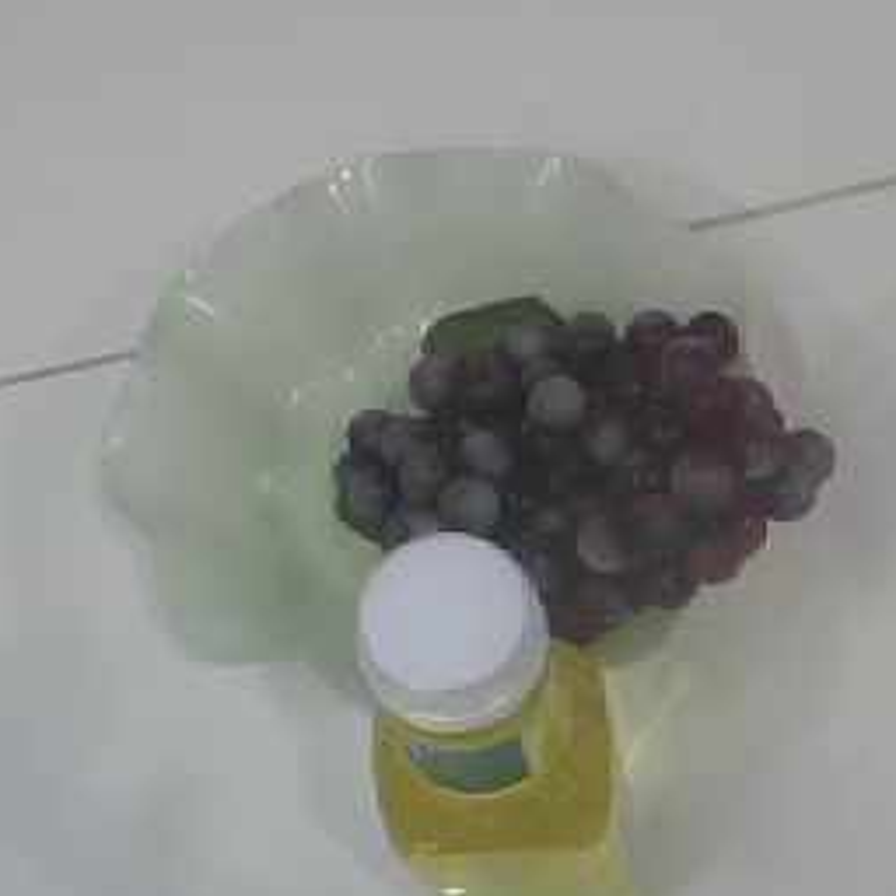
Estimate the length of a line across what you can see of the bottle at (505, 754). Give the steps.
Physical size ~ 6.0 cm
Endpoints: (376, 771), (615, 741)
Size in the image = sqrt((615 - 376)**2 + (771 - 741)**2) = 241 px
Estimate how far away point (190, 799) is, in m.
0.582
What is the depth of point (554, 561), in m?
0.531
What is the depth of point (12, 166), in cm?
71.0
